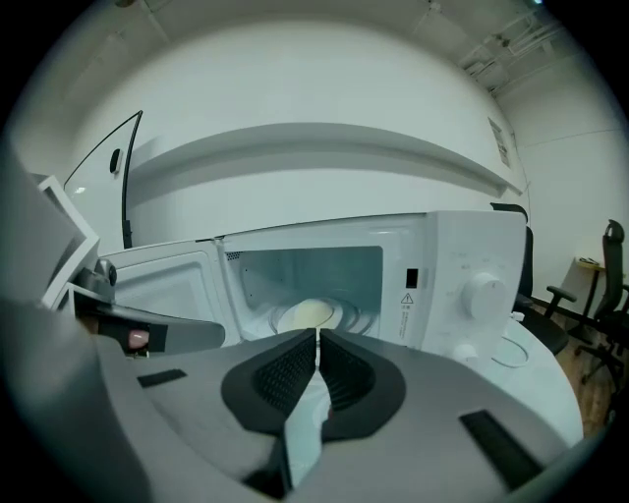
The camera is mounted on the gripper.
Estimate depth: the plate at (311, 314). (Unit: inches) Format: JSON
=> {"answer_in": 11.2}
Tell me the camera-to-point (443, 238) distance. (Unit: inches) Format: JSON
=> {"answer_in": 3.9}
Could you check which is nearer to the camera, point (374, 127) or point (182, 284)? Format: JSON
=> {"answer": "point (182, 284)"}
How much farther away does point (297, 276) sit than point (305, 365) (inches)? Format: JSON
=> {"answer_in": 16.5}
